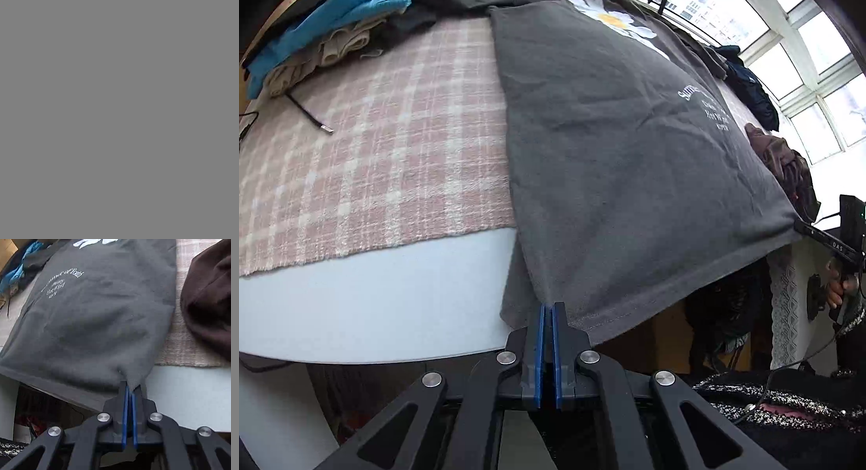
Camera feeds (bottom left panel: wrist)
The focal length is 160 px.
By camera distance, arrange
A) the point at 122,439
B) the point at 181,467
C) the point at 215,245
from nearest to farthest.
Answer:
the point at 181,467, the point at 122,439, the point at 215,245

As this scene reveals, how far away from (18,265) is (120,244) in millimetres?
472

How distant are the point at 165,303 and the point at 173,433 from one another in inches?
6.59

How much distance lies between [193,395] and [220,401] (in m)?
0.032

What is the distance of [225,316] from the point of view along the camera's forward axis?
0.443 ft

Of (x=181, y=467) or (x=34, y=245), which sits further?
(x=34, y=245)

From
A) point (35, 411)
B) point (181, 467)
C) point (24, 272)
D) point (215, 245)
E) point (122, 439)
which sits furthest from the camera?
point (35, 411)

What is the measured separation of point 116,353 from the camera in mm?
184

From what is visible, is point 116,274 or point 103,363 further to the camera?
point 116,274

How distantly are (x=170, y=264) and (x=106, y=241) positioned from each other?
22.3cm

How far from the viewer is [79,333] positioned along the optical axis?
0.211 m

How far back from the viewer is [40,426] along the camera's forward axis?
103.0 cm

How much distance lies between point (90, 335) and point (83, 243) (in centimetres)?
37.4

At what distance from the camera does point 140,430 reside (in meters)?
0.073

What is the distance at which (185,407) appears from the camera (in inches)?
6.05

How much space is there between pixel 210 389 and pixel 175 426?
0.345 ft

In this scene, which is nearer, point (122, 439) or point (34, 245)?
point (122, 439)

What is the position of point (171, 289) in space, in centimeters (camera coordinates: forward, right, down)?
(19.5, 7.6, -9.0)

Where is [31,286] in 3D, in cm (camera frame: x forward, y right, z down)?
(49.7, -32.4, -24.7)

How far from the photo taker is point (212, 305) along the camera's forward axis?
0.133m

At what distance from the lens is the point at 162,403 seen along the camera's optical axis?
0.552 feet

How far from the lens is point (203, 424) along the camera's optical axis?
0.451 feet

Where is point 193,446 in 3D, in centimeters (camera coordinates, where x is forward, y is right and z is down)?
(6.1, 3.6, 4.5)
